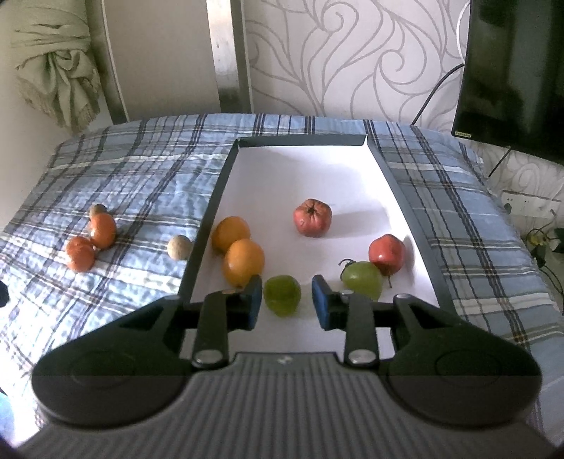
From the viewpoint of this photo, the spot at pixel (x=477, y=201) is 27.4 centimeters away.
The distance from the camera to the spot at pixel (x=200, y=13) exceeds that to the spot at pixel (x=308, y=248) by 16.0 centimeters.
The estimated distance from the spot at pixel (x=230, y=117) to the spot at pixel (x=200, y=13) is 25.3 centimeters.
